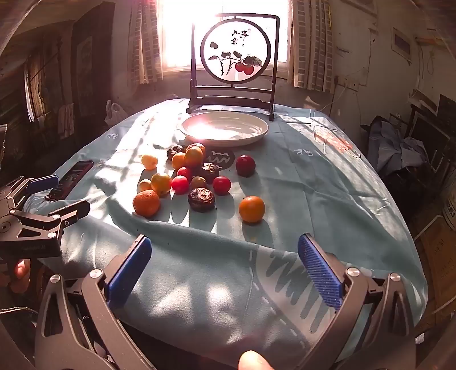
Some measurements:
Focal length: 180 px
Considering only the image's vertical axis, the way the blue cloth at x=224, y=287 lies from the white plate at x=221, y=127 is down.
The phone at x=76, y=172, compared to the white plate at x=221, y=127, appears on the left side in the image.
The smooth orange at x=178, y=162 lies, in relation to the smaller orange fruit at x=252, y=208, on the left side of it in the image.
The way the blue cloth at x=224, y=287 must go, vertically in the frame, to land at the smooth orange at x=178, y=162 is up.
